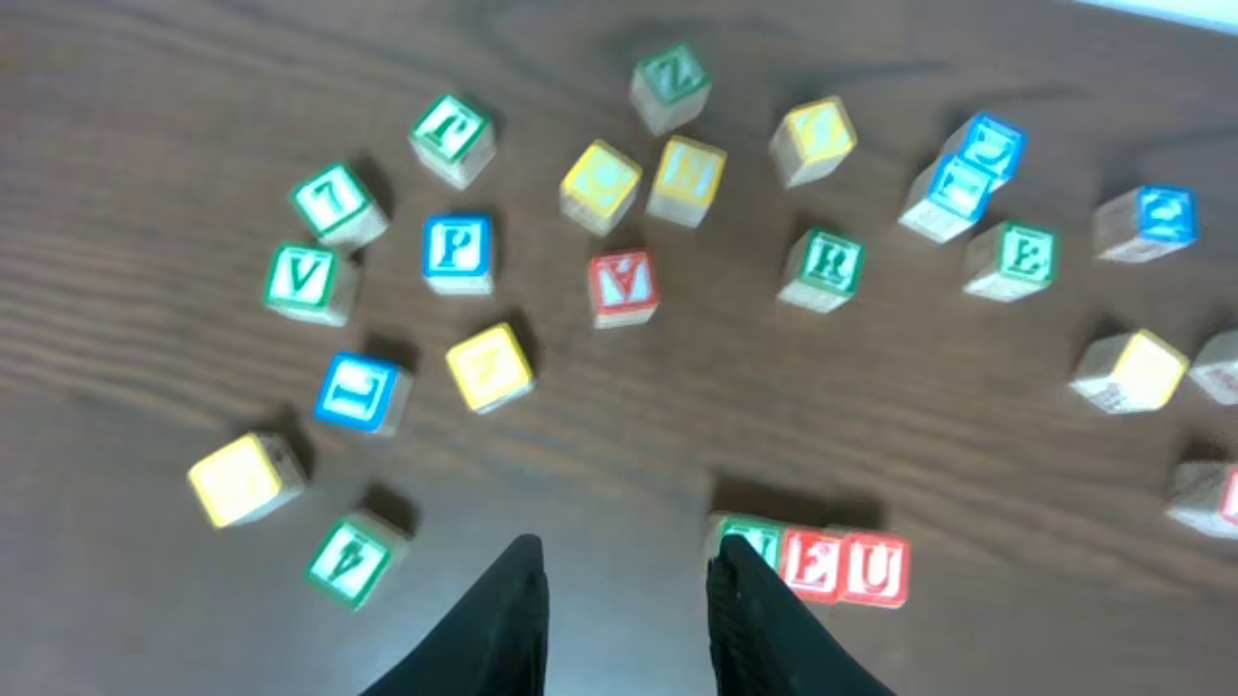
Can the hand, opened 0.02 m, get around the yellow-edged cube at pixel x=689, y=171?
No.
